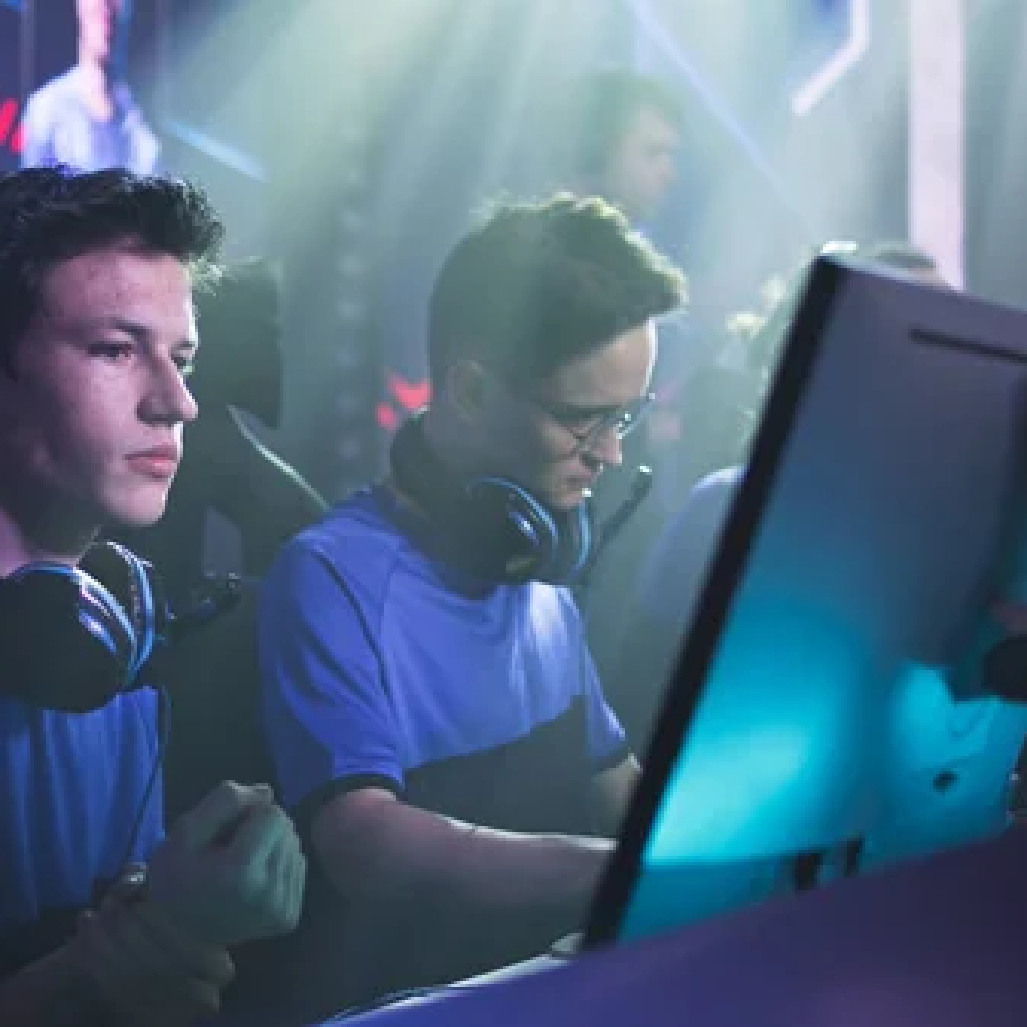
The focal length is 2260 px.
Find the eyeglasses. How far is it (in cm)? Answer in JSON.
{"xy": [598, 419], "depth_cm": 197.6}
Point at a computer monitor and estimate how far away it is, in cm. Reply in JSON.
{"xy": [863, 601], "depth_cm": 113.6}
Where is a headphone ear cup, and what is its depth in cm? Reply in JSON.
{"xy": [56, 641], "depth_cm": 149.8}
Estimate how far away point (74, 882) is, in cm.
157.6
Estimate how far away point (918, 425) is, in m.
1.14
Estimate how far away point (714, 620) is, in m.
1.07
